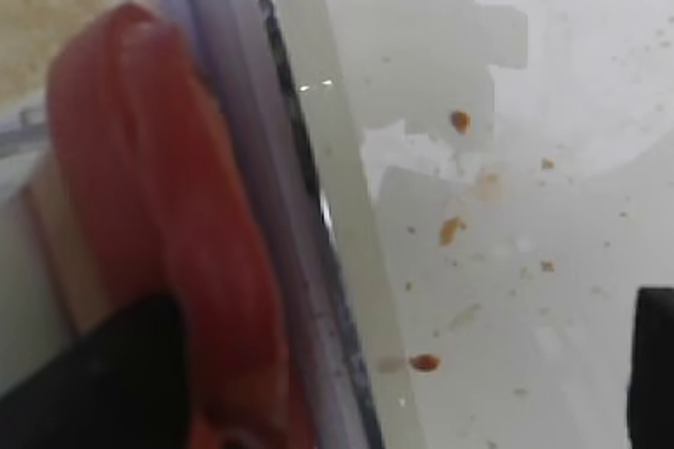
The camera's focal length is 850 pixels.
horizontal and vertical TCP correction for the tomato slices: left by 0.8 inches / up by 0.7 inches
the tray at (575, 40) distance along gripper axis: 2.2 inches
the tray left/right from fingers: right by 1.3 inches
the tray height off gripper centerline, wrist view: up by 1.2 inches
